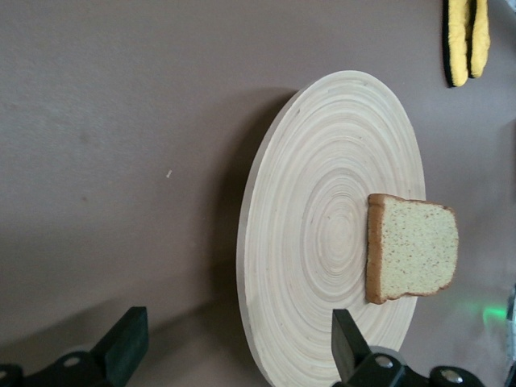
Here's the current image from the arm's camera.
- If we only count the gripper's forward direction, how far is the plate at (314, 226) from the fingertips, in inches? Answer in JSON.
- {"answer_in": 4.8}
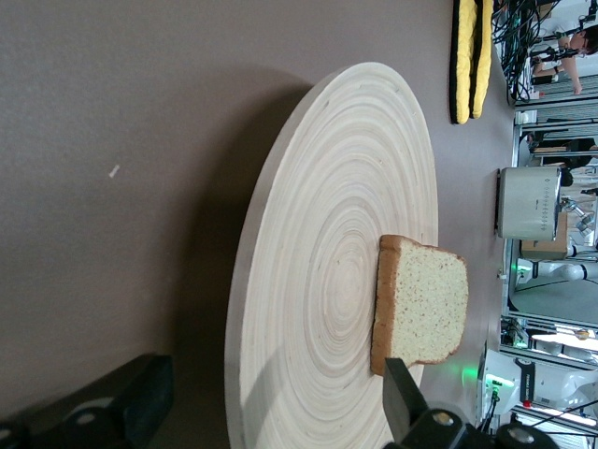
- If we only count the gripper's forward direction, how far is the bread at (422, 304) from the fingertips, in inches? Answer in JSON.
- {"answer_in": 6.5}
